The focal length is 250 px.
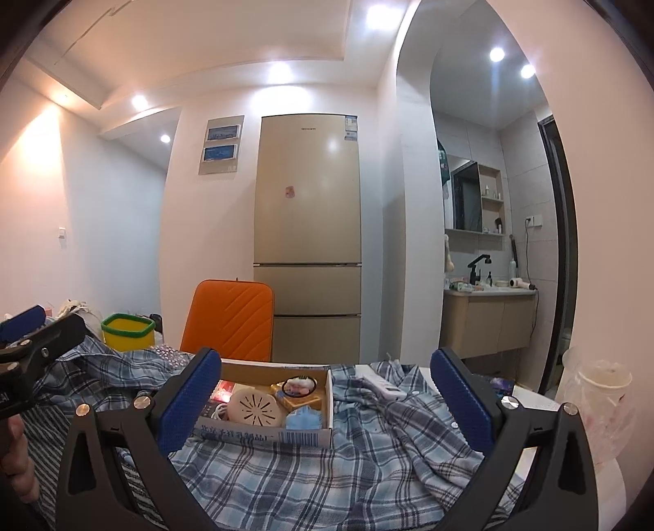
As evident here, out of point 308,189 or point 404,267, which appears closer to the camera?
point 308,189

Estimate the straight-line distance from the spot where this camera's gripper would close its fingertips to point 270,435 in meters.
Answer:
0.221

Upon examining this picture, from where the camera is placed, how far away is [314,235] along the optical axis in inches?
46.75

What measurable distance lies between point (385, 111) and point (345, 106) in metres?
0.374

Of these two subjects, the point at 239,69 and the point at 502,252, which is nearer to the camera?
the point at 239,69

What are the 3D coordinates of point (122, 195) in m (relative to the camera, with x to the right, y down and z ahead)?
(-2.509, -0.979, 2.195)

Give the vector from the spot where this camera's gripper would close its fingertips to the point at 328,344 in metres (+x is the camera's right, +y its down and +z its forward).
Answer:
(0.003, 0.301, 1.079)

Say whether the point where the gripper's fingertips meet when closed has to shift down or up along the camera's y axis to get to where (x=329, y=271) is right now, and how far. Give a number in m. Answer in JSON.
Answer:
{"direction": "up", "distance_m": 0.059}

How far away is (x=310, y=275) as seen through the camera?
3.913 ft

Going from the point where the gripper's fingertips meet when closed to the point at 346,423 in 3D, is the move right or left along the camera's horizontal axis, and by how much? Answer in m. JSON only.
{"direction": "right", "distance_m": 0.027}

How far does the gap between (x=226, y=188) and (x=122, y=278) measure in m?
2.042

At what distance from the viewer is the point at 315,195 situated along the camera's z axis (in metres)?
1.181

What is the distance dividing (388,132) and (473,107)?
961mm

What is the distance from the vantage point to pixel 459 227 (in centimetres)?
170.4

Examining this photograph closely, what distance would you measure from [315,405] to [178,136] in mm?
2248

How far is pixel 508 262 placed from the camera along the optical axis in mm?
1747

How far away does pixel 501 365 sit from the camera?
1722 mm

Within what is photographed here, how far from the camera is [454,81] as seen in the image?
1279mm

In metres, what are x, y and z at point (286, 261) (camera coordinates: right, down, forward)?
(-0.194, -0.067, 1.186)

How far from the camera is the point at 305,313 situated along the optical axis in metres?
1.199

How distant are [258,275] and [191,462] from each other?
102.2 centimetres

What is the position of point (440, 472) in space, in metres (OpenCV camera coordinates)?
(0.123, 0.215, 0.189)

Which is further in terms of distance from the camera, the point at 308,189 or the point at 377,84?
the point at 377,84

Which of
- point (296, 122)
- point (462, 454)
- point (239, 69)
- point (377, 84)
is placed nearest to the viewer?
point (462, 454)

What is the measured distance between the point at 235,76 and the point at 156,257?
261.2 cm

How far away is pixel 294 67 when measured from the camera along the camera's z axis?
143.1 cm

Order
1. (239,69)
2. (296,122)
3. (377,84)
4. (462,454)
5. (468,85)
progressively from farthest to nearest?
(377,84) → (239,69) → (468,85) → (296,122) → (462,454)
